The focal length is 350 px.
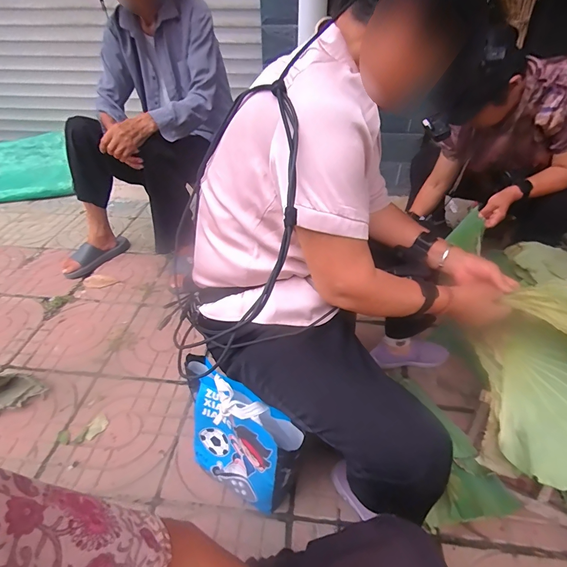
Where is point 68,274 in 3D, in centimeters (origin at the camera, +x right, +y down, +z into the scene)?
(-84.4, -3.7, 136.1)

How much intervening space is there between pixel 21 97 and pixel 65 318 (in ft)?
4.789

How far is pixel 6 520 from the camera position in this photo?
0.190 m

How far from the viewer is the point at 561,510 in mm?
746

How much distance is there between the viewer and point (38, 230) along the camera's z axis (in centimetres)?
161.2

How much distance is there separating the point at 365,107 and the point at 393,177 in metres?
1.466

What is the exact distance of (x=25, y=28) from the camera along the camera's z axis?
1.589 metres

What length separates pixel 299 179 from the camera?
45.5cm

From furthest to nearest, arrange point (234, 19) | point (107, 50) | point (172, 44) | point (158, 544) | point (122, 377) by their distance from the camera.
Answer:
point (234, 19) > point (107, 50) > point (172, 44) > point (122, 377) > point (158, 544)

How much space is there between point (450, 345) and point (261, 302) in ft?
2.734

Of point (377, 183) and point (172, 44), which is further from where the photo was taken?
point (172, 44)

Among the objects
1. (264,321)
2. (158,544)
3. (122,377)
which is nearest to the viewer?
(158,544)

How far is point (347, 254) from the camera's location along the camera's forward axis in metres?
0.498

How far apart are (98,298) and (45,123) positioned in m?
1.406

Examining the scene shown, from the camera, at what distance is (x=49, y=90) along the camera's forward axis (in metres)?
1.851

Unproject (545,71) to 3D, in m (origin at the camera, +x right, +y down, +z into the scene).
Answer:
(0.675, -0.547, 0.892)

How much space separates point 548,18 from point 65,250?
2461mm

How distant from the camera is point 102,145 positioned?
3.351 ft

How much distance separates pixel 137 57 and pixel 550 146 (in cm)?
142.4

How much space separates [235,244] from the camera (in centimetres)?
58.4

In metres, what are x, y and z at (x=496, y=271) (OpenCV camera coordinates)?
(0.417, -0.023, 0.676)

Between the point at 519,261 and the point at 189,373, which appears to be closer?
the point at 189,373
